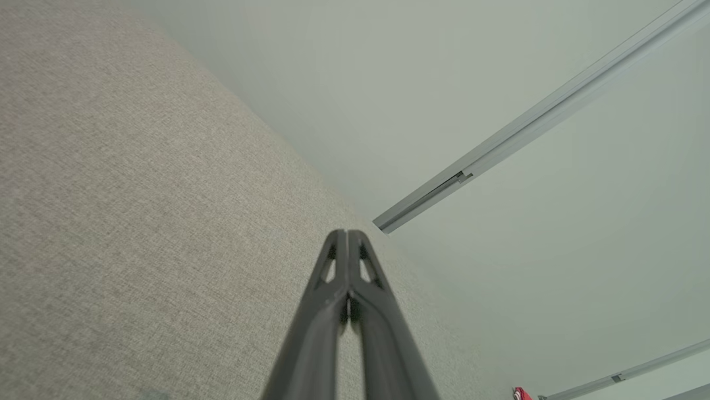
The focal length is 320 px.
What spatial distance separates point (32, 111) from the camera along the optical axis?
0.589 ft

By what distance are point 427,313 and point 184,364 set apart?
0.946 ft

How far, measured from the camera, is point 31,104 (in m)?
0.182

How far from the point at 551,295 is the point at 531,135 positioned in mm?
495

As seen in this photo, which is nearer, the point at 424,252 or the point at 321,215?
the point at 321,215

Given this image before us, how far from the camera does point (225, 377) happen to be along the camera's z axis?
17.6cm

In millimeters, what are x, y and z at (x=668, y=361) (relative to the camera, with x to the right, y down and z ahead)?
(956, 494, 954)

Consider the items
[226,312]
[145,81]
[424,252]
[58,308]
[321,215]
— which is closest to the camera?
[58,308]

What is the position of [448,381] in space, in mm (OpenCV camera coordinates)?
(95, 186, 333)

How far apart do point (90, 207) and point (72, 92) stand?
9.4 cm

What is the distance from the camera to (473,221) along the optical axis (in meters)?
0.783

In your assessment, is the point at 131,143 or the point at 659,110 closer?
the point at 131,143

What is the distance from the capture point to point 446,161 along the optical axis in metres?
0.692

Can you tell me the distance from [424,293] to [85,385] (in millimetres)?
354

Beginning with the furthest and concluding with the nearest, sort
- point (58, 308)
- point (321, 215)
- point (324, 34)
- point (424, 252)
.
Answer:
point (424, 252), point (324, 34), point (321, 215), point (58, 308)

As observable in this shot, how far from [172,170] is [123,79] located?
0.094 metres

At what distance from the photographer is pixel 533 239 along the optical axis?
0.792 meters

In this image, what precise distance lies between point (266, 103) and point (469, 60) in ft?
1.281

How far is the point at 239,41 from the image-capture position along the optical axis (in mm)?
575

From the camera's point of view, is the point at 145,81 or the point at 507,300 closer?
the point at 145,81

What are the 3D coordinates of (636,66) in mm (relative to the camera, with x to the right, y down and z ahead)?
(495, -234, 549)

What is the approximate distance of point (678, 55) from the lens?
1.776 ft

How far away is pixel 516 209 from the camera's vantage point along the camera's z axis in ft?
2.473
